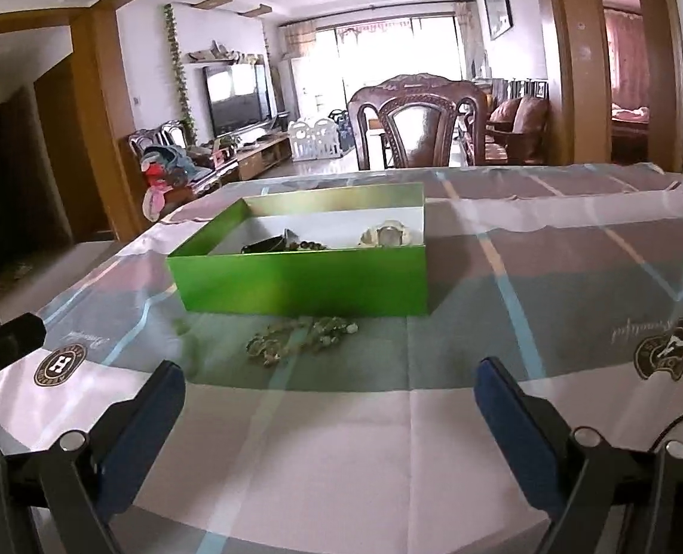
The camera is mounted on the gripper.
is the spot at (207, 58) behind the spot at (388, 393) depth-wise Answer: yes
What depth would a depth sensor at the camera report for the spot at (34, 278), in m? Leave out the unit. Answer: 2.75
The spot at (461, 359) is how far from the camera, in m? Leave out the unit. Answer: 0.29
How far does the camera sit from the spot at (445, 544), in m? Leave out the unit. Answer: 0.16
